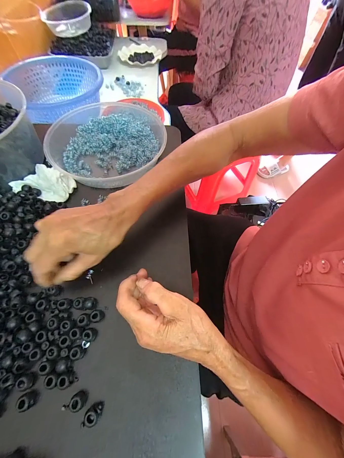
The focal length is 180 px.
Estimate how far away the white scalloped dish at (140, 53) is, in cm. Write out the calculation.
Opposite edges: (117, 54), (162, 54)
Physical size ≈ 19.6 cm
Size in the image = 162 - 117 = 45 px
Depth = focal length · physical size / size in the image = 180 · 19.6 / 45 = 78.4 cm
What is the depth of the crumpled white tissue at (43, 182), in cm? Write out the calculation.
Opposite edges: (10, 182), (68, 198)
Physical size ≈ 10.6 cm
Size in the image = √((68 - 10)² + (198 - 182)²) = 60 px
Depth = focal length · physical size / size in the image = 180 · 10.6 / 60 = 31.8 cm
